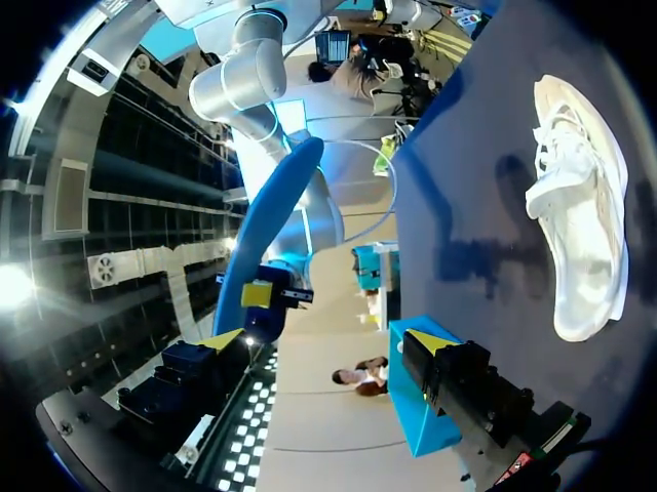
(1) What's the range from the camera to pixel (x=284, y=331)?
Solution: Approximately 2715 millimetres
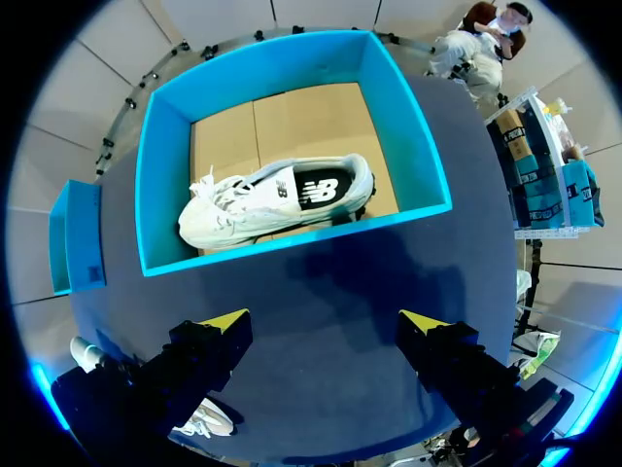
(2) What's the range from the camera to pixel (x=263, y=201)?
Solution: Approximately 222 millimetres
